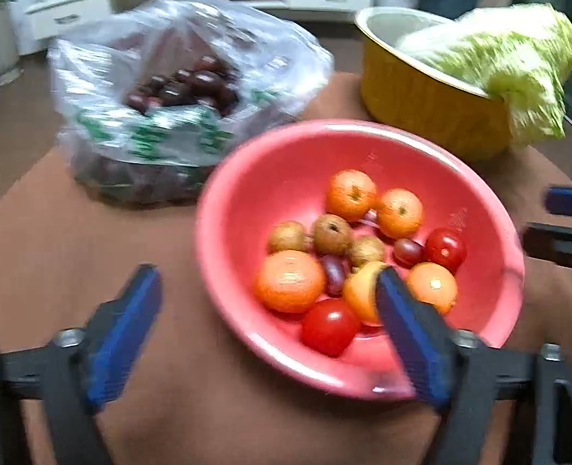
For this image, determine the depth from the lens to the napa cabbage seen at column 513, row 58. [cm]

19.1 centimetres.

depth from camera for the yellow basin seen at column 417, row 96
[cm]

27.5 centimetres.

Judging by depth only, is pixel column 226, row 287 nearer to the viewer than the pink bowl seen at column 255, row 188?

Yes.

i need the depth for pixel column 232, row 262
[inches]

6.6 inches.

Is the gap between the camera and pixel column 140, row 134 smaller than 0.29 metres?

Yes.

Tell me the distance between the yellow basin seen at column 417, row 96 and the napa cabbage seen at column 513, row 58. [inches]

4.1 inches.

